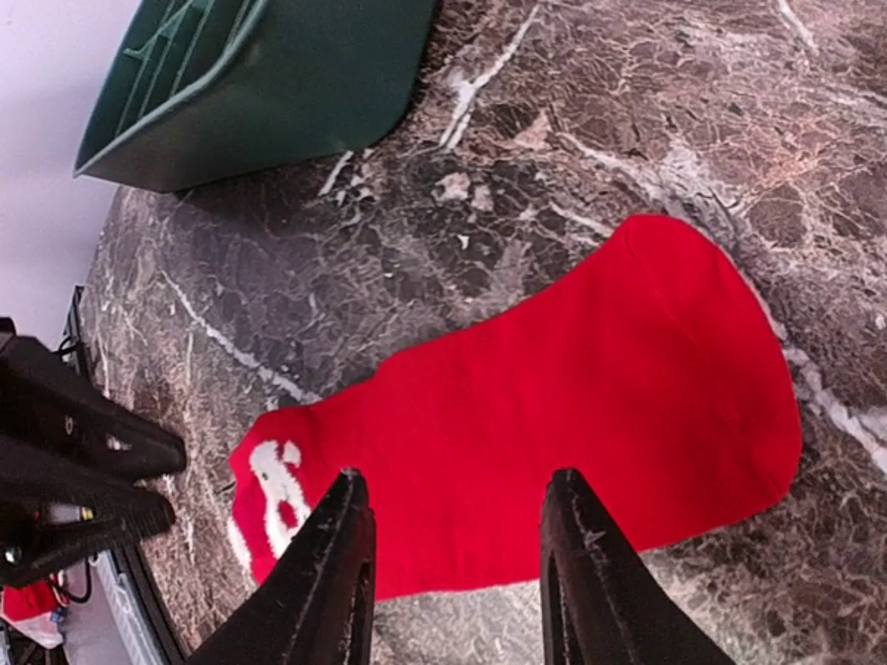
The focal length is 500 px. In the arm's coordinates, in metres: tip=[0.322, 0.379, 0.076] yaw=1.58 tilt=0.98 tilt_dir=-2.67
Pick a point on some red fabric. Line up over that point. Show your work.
Red fabric: at (638, 375)
Where the gripper would land: (592, 470)
Offset right in the picture ≈ 0.015 m
Offset up in the picture ≈ 0.025 m
Picture right, in the arm's axes = (cos(yaw), sin(yaw)) = (cos(1.58), sin(1.58)) = (-0.009, 1.000)
Picture up, in the arm's axes = (-sin(yaw), cos(yaw)) = (-1.000, -0.009)
Move = offset right · picture right + offset up · picture up = 0.015 · (-0.009, 1.000) + 0.025 · (-1.000, -0.009) = (-0.025, 0.015) m
Target = tip + move = (0.322, 0.379) + (-0.025, 0.015) = (0.297, 0.394) m
Distance to move = √((-0.025)² + 0.015²) = 0.029 m
Already lined up (within 0.02 m)? 0.029 ≥ 0.02, so no
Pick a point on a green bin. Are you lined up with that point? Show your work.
Green bin: at (250, 68)
Where the gripper would land: (592, 470)
Offset right in the picture ≈ -0.075 m
Offset up in the picture ≈ 0.121 m
Picture right, in the arm's axes = (cos(yaw), sin(yaw)) = (cos(1.58), sin(1.58)) = (-0.009, 1.000)
Picture up, in the arm's axes = (-sin(yaw), cos(yaw)) = (-1.000, -0.009)
Move = offset right · picture right + offset up · picture up = -0.075 · (-0.009, 1.000) + 0.121 · (-1.000, -0.009) = (-0.120, -0.076) m
Target = tip + move = (0.322, 0.379) + (-0.120, -0.076) = (0.202, 0.303) m
Distance to move = √((-0.120)² + (-0.076)²) = 0.142 m
Lined up (within 0.02 m)? 0.142 ≥ 0.02, so no
